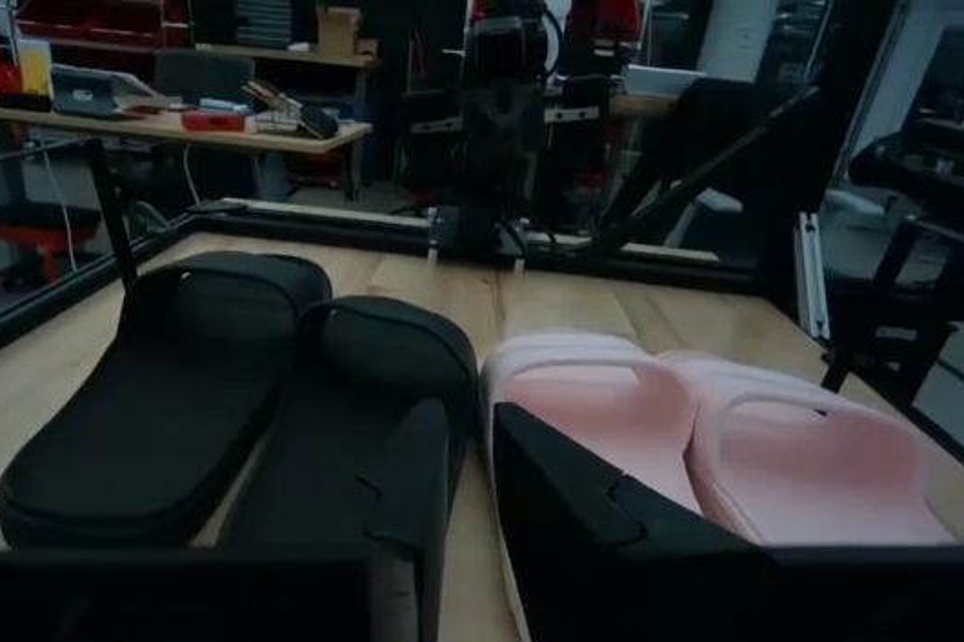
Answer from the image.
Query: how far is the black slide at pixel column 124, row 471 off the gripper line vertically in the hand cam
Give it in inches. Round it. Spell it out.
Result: Down four inches
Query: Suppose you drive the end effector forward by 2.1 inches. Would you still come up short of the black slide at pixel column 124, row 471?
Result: Yes
